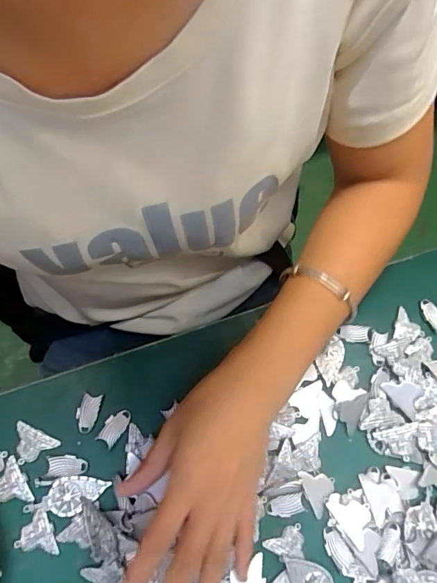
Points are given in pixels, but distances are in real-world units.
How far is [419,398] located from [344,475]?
0.089 m

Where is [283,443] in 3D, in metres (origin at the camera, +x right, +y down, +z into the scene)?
(0.050, 0.118, 0.342)

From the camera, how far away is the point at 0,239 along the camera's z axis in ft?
0.798

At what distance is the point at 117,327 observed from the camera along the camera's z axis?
467 mm

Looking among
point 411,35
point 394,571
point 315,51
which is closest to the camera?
point 315,51

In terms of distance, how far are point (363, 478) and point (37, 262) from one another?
287mm

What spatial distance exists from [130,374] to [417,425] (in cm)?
23.5

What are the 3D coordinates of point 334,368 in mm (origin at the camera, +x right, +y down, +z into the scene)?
(97, 65, 368)

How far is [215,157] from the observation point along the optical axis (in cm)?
23.9

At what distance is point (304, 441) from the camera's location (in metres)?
0.350

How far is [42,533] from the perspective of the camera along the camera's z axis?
31.7cm

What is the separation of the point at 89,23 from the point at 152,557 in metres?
0.271

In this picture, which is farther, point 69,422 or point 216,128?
point 69,422

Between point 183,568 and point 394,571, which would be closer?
point 183,568

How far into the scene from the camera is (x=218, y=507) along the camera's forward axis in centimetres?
26.9

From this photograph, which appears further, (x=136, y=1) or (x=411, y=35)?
(x=411, y=35)

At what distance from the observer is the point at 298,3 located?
20.5 cm

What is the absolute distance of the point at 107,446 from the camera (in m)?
0.339

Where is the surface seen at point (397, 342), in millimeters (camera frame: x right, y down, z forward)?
(155, 44, 382)

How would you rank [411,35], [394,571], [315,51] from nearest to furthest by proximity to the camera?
[315,51] → [411,35] → [394,571]

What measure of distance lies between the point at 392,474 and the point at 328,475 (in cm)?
5.2

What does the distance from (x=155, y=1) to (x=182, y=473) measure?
9.51 inches

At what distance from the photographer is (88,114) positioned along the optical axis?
8.18 inches
